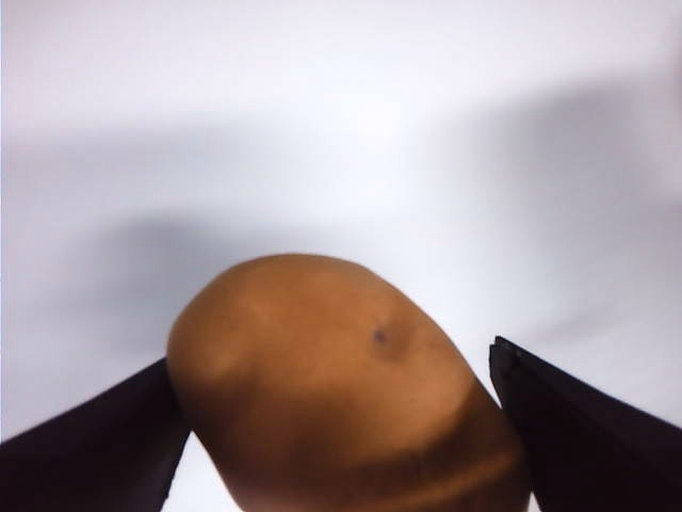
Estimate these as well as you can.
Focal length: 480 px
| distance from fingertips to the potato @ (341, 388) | 39 mm. |
